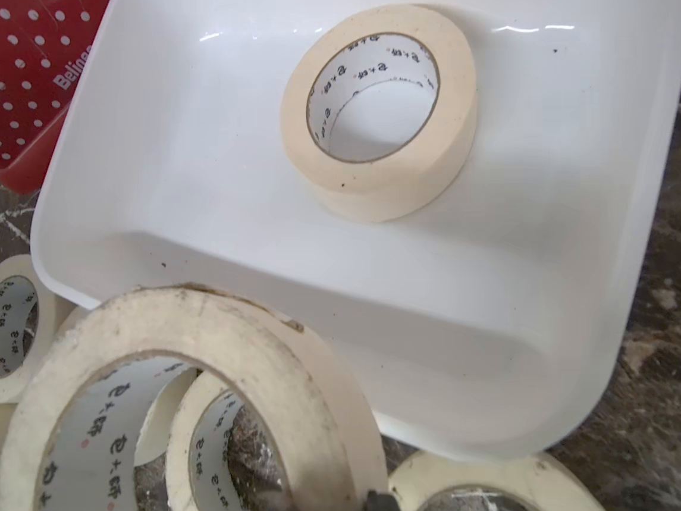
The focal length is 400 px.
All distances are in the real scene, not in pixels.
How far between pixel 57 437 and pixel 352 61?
0.24 meters

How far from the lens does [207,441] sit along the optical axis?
242 mm

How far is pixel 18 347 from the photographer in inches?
14.14

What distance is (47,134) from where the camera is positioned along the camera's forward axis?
14.17 inches

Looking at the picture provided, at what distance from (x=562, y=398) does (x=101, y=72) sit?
0.35 meters

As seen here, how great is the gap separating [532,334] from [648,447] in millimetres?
68

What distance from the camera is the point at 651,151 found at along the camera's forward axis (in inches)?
6.02

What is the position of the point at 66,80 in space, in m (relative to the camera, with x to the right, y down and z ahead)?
(-0.230, -0.136, 0.343)

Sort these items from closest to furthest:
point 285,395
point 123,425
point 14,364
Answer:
point 285,395
point 123,425
point 14,364

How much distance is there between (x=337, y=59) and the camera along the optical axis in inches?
10.25

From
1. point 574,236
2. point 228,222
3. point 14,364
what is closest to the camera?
point 574,236

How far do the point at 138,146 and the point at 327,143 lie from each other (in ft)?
0.55

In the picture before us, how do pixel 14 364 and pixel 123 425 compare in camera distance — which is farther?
pixel 14 364

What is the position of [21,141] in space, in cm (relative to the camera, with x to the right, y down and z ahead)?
(-28.5, -9.3, 35.8)

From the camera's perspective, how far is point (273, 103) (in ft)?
1.03

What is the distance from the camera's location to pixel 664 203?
21.1 cm

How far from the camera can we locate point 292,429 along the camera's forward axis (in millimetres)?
89

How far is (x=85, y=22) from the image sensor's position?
32.3 cm

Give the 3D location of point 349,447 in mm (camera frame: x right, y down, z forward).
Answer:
(2, 41, 88)

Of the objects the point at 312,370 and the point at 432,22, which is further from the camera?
the point at 432,22

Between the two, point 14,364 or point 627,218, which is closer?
point 627,218

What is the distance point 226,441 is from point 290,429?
0.20m

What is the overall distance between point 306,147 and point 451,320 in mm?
128
